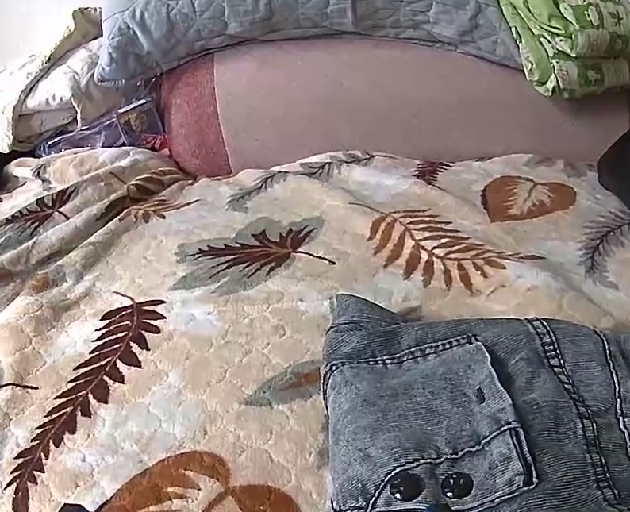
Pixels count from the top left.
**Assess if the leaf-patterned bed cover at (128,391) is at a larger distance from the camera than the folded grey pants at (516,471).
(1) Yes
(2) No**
1

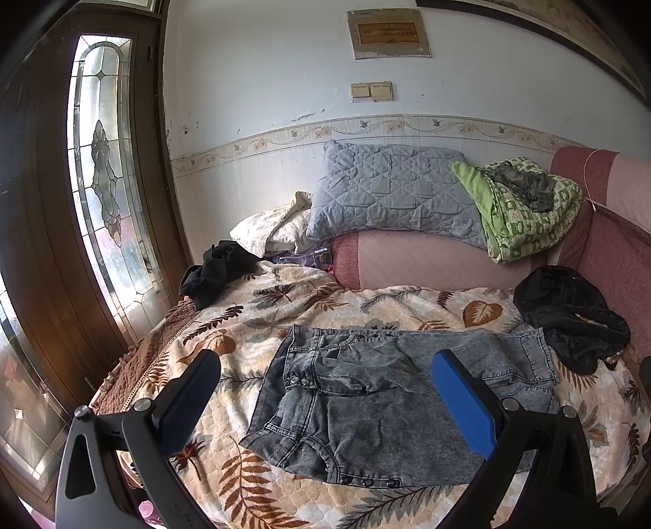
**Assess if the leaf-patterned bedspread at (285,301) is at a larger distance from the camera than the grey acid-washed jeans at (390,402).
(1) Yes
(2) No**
1

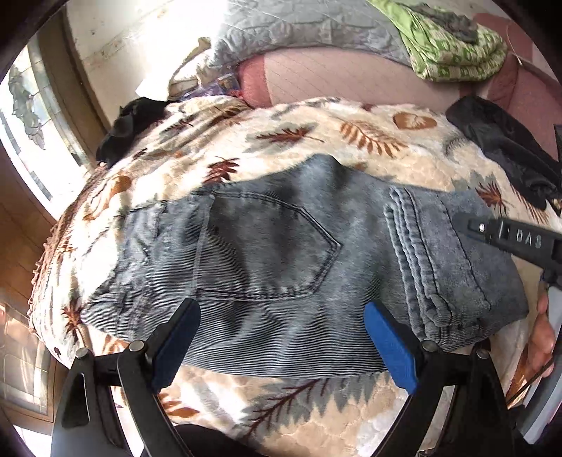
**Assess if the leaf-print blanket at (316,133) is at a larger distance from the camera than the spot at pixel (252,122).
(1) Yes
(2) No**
2

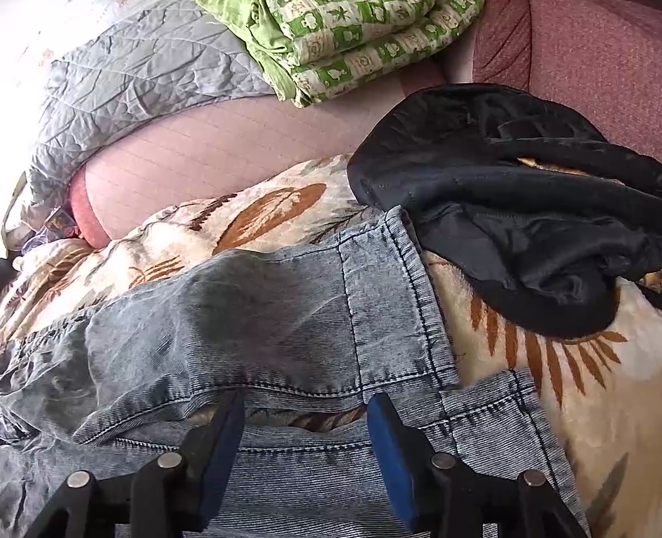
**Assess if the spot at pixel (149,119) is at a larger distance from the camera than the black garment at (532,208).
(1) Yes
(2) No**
1

